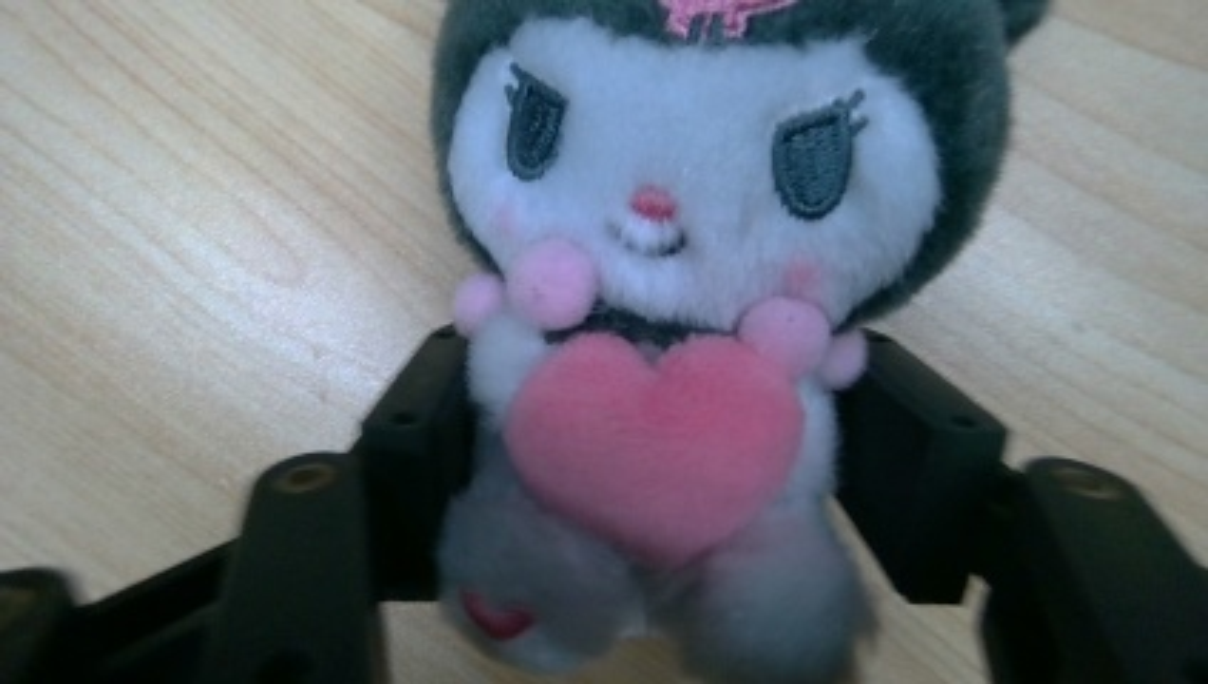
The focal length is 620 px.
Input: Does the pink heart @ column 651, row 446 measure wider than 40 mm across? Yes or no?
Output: No
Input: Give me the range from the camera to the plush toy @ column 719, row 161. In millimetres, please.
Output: 59 mm
